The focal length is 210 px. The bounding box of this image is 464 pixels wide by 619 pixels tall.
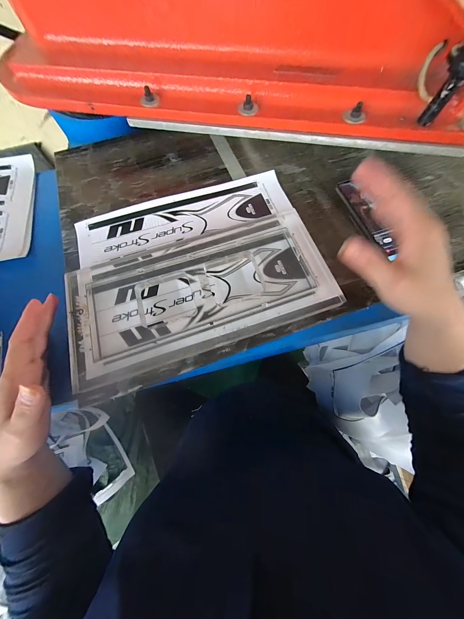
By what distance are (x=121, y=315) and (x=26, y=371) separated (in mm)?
105

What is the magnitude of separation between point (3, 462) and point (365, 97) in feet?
1.953

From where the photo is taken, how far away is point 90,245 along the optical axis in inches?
12.05

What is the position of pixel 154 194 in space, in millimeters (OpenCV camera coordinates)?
(-127, -188, 335)

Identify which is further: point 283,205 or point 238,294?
point 283,205

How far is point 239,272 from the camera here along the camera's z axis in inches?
11.20

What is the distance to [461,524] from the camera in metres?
0.221

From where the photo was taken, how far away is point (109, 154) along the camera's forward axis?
368mm

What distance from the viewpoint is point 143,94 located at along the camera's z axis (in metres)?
0.307

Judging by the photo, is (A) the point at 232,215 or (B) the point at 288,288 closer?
(B) the point at 288,288

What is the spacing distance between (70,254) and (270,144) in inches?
14.85

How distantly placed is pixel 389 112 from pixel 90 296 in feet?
1.543

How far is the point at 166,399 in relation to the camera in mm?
607

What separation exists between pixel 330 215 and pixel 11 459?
47.7 centimetres

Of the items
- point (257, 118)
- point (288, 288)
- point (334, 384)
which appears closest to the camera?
point (288, 288)

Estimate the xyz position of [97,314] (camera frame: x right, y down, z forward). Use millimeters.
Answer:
(-167, 6, 255)

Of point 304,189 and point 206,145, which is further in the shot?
point 206,145

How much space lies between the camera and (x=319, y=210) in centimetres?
31.8

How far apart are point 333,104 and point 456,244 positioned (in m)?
0.262

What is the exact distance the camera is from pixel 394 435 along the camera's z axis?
421mm

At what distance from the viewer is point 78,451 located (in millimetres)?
583

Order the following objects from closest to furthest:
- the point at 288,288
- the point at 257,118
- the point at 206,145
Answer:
the point at 288,288
the point at 257,118
the point at 206,145

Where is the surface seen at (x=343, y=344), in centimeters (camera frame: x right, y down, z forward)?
(25.4, 7.8, 46.5)
